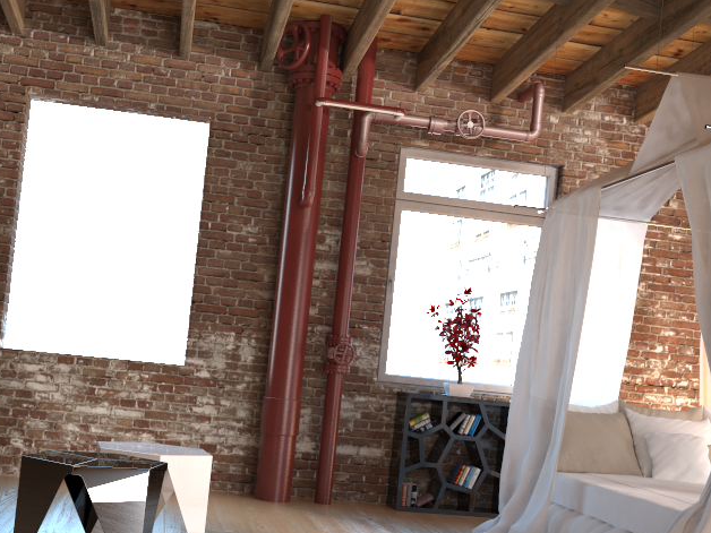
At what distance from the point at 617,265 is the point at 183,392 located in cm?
310

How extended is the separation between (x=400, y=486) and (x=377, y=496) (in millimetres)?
334

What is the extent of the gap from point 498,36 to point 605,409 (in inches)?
107

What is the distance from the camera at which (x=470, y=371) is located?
7606mm

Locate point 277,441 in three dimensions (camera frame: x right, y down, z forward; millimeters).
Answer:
(-535, 1223, 6880)

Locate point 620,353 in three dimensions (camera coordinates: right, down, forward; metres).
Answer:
(1.70, 0.56, 6.41)

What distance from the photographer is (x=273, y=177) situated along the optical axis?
7.35m

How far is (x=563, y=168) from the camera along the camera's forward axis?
307 inches

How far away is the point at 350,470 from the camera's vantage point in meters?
7.27

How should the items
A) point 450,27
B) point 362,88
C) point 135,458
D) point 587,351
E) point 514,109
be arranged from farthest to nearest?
point 514,109 > point 362,88 > point 450,27 > point 587,351 > point 135,458

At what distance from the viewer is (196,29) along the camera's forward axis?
733 cm

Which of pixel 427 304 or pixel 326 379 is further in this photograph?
pixel 427 304

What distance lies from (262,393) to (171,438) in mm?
724

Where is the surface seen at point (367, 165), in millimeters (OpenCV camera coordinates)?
(83, -742, 7490)

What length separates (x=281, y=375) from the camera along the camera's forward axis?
693 centimetres

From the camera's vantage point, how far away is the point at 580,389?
248 inches

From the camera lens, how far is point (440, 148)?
7.64 metres

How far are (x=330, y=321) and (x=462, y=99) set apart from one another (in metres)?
1.97

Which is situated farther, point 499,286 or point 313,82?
point 499,286

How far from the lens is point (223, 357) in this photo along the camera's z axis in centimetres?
717

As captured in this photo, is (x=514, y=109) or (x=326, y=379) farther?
(x=514, y=109)

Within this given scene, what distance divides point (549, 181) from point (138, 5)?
3332 millimetres

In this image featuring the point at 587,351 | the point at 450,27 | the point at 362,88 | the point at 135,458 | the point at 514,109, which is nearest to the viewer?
the point at 135,458
